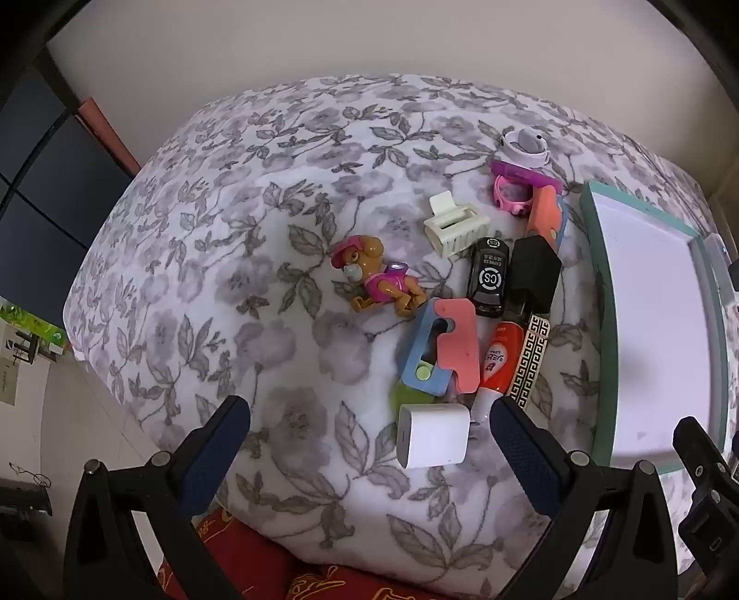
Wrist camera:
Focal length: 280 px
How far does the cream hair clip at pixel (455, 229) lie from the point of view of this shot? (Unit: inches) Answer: 8.5 in
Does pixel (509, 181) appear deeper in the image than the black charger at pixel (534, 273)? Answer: Yes
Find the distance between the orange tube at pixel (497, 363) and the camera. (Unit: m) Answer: 0.185 m
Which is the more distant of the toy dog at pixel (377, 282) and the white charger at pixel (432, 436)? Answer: The toy dog
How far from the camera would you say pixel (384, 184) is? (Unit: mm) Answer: 284 mm
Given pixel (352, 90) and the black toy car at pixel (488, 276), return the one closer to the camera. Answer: The black toy car at pixel (488, 276)
